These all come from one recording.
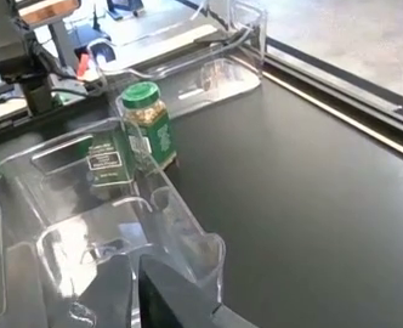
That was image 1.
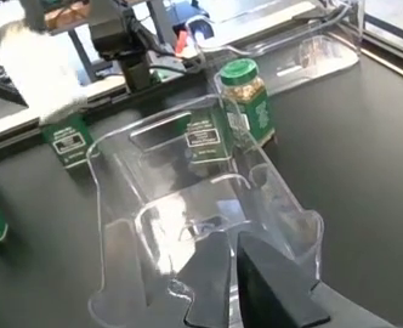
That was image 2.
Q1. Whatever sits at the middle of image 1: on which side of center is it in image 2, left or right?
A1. Right

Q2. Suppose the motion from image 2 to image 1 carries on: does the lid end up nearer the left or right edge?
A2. Left

